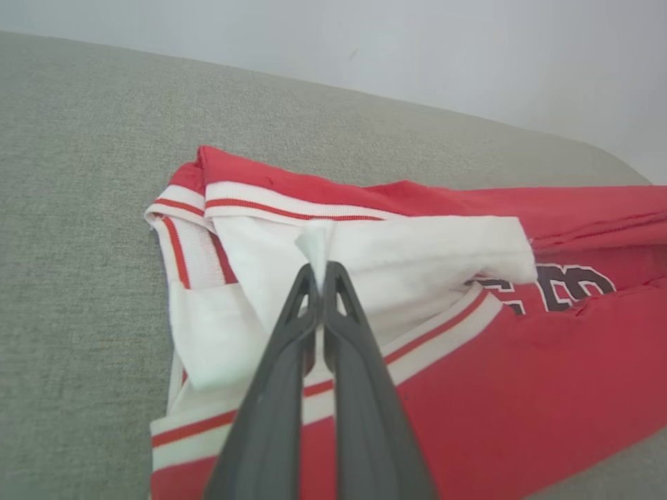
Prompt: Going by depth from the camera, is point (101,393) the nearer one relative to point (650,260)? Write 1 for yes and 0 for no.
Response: 1

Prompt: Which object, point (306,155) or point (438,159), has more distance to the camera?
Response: point (438,159)

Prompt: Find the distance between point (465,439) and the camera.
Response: roughly 13.9 cm

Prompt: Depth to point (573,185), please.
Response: roughly 37.9 cm

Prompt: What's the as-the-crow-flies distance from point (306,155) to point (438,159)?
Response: roughly 13.2 cm

